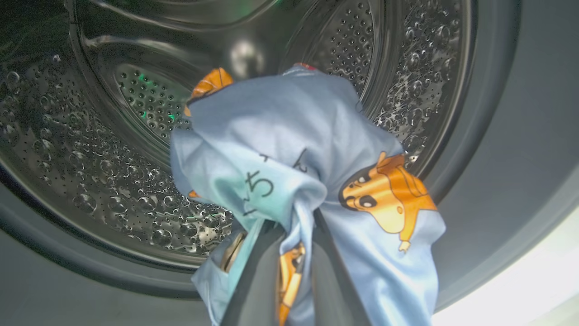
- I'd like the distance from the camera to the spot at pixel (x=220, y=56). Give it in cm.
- 35.2 cm.
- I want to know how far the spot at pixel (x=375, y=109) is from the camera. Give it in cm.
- 38.8 cm.
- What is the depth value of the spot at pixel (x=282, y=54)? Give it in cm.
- 36.1 cm.
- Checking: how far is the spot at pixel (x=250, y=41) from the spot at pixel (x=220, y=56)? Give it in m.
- 0.054 m.
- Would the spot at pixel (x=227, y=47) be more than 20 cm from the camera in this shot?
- Yes.
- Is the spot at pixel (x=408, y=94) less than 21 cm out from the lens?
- No.
